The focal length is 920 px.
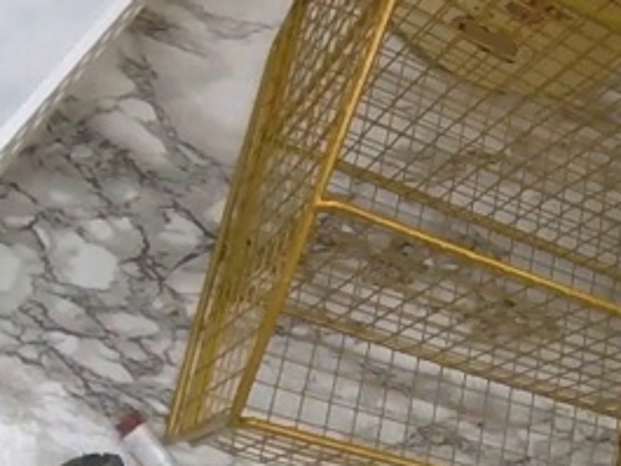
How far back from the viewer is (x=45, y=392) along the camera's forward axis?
0.409 metres

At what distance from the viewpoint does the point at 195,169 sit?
464 mm

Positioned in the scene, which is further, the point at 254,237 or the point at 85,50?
the point at 254,237

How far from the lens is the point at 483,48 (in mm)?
487

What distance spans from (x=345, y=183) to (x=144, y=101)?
0.107 metres

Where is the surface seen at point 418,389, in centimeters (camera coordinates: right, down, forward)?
(5.6, 8.1, 46.9)

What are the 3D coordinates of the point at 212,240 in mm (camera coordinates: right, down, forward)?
(-46, 4, 455)

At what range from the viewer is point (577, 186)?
1.782ft

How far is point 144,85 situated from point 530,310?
0.234 m

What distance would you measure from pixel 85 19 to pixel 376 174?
15.8cm

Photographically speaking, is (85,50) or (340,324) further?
(340,324)

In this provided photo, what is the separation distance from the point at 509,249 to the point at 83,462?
1.328 feet

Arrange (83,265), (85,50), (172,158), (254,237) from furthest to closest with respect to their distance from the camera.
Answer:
(172,158) → (83,265) → (254,237) → (85,50)

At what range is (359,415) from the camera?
0.453 m

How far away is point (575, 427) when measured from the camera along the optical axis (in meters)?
0.494

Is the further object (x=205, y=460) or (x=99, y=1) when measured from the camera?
(x=99, y=1)

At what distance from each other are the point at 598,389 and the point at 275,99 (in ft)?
0.796

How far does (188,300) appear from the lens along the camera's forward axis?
17.41 inches

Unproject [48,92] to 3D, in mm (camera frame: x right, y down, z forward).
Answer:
(-95, -50, 362)

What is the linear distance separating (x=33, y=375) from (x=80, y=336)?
0.027 meters

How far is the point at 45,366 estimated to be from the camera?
1.352ft

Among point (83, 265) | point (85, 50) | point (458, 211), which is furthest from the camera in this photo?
point (458, 211)

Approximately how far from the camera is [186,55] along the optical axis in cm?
48.0
